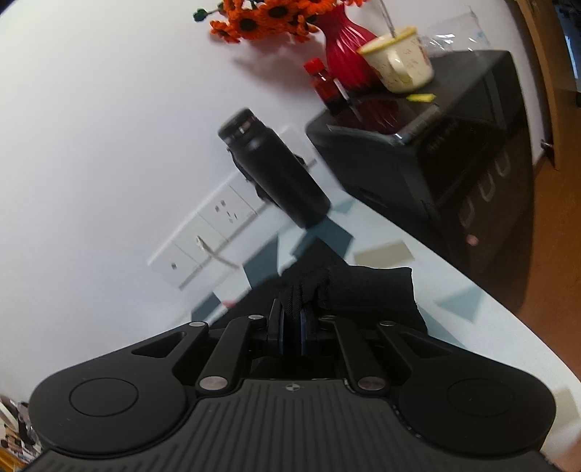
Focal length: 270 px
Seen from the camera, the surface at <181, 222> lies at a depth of 20 inches.
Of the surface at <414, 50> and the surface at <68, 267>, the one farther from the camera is the surface at <68, 267>.
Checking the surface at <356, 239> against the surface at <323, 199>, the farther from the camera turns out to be the surface at <323, 199>.
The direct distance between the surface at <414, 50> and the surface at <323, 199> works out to 12 inches.
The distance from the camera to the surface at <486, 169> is 12 inches.
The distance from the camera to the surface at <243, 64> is 17 inches.
